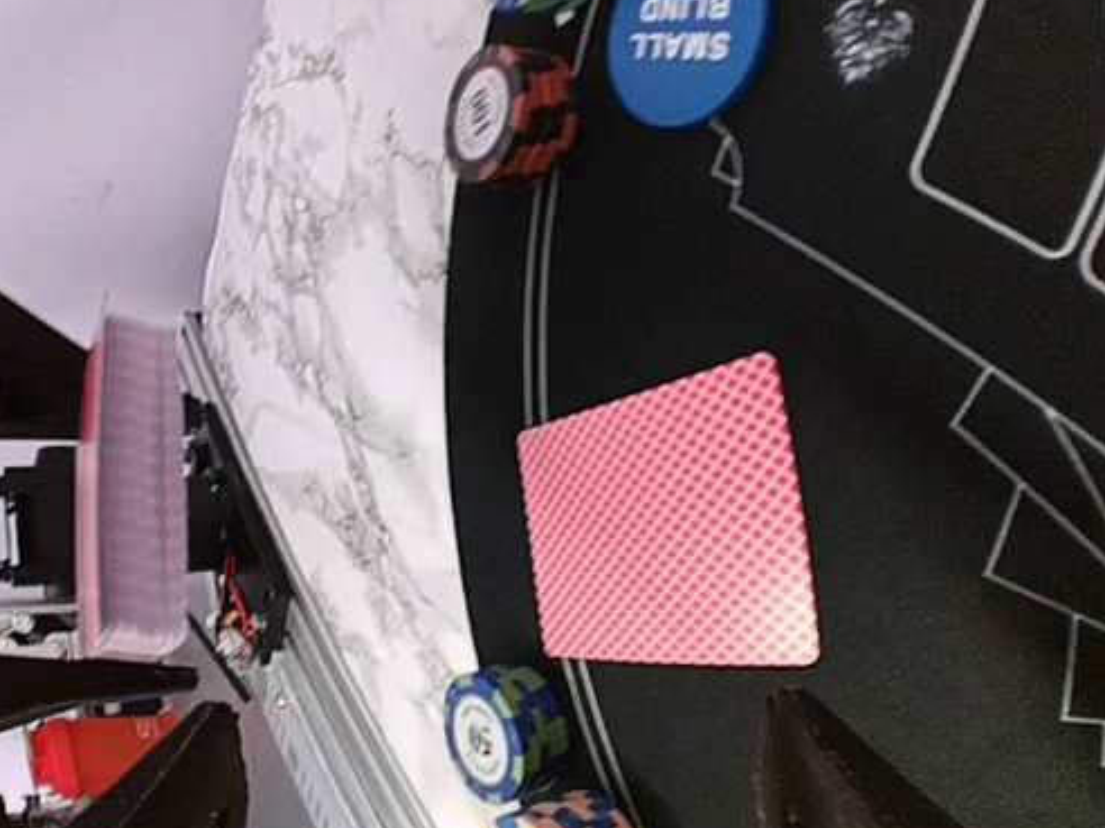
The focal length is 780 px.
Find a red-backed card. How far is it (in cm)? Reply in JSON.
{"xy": [661, 492], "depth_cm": 17.1}
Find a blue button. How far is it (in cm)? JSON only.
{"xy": [690, 23], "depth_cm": 16.0}
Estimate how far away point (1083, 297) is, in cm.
9.6
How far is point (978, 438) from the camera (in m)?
0.110
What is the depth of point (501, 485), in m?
0.224
